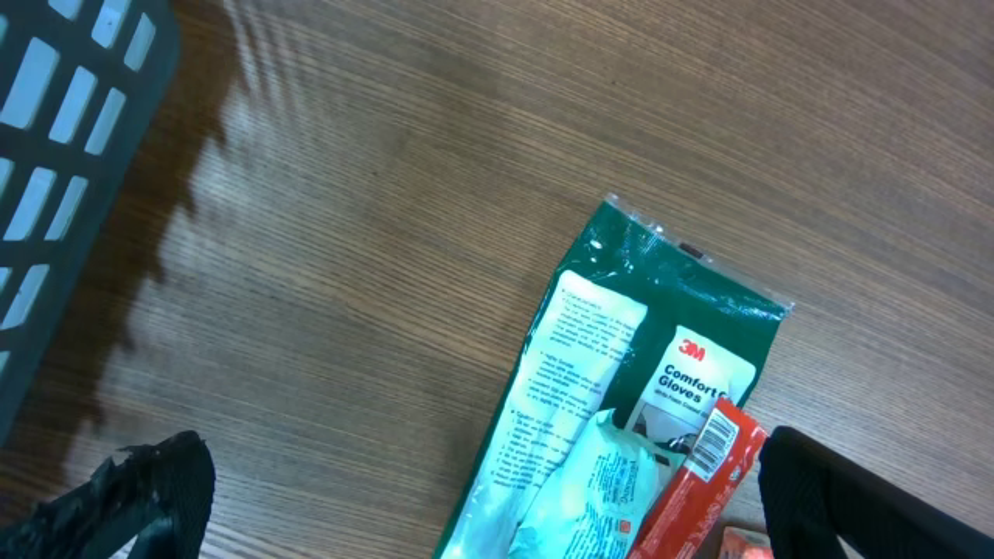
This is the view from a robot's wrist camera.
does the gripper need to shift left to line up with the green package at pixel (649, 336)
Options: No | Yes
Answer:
No
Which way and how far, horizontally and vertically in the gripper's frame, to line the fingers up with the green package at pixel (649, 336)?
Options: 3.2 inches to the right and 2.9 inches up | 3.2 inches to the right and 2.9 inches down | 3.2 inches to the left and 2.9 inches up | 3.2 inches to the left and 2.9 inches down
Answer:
3.2 inches to the right and 2.9 inches down
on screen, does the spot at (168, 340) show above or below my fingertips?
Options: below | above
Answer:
above
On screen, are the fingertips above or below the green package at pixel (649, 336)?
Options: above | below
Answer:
below
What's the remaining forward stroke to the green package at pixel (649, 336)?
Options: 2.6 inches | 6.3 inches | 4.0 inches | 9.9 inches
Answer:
6.3 inches
